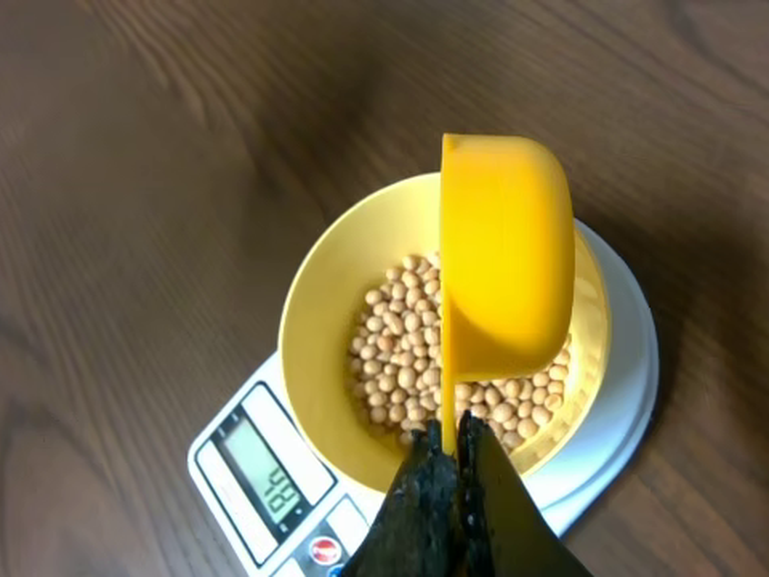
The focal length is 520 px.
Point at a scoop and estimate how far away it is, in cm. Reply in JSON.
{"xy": [503, 268], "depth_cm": 9.8}
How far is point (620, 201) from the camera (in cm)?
27.1
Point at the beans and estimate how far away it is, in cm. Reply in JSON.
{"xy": [396, 353], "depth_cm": 21.6}
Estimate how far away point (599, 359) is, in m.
0.16
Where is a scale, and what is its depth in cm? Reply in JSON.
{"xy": [277, 480], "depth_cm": 24.4}
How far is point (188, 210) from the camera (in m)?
0.35
